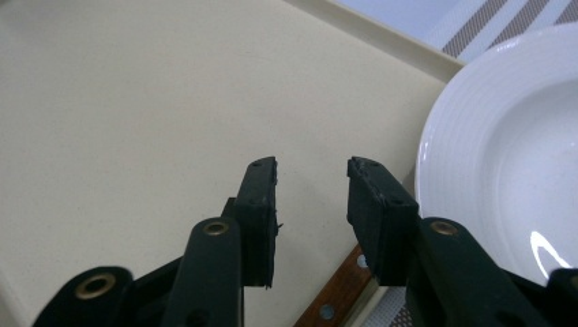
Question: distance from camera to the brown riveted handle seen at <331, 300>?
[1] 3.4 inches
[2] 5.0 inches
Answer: [2] 5.0 inches

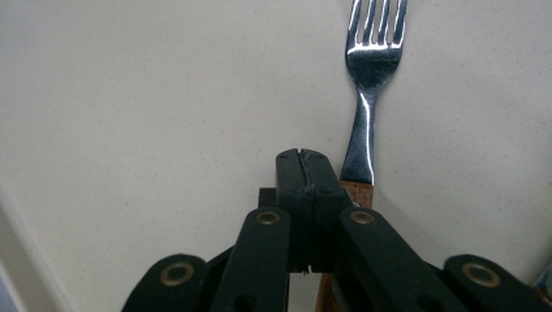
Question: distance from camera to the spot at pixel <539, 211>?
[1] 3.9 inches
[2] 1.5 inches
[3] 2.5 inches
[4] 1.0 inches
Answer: [1] 3.9 inches

